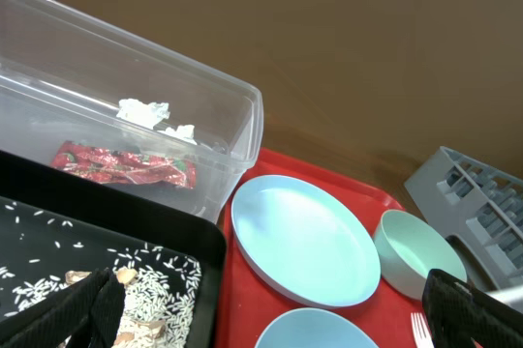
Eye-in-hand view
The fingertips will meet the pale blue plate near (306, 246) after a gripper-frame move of 3.8 cm to the right, 16.1 cm down and 21.9 cm forward.
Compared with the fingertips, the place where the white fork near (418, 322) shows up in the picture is lower.
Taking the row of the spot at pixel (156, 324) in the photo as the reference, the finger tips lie above it.
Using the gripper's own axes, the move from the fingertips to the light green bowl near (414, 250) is 19.4 cm to the right, 21.2 cm down and 27.2 cm forward.
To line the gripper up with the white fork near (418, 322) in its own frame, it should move 15.5 cm to the right and 21.5 cm down.
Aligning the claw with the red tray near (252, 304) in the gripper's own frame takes 1.8 cm to the left and 15.2 cm down.
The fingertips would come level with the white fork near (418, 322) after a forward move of 15.8 cm.
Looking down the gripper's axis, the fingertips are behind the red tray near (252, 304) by 12.8 cm.
